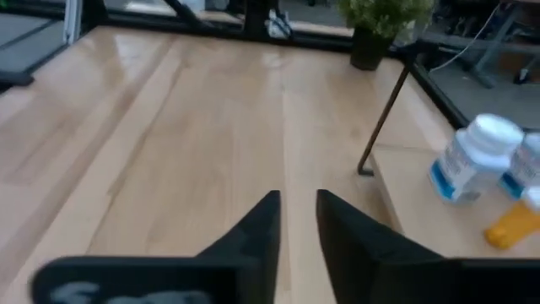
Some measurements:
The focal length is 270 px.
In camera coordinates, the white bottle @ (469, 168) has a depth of 25.1 cm.
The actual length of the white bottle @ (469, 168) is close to 9.2 cm.
